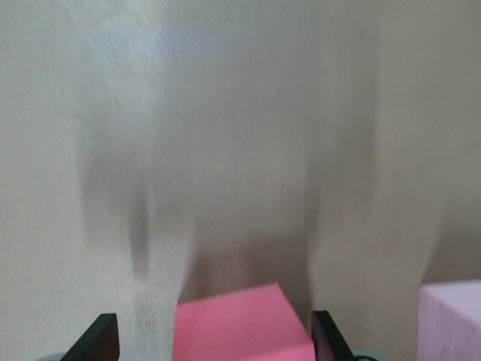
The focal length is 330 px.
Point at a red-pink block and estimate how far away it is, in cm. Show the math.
Pixel: (243, 345)
Edges: (174, 341), (310, 341)
Apparent size = 310 - 174 = 136 px
Physical size ≈ 6.0 cm
Depth = focal length × physical size / apparent size = 330 × 6.0 / 136 = 14.6 cm
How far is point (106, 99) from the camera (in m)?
0.17
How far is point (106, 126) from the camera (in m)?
0.17
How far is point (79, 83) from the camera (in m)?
0.16
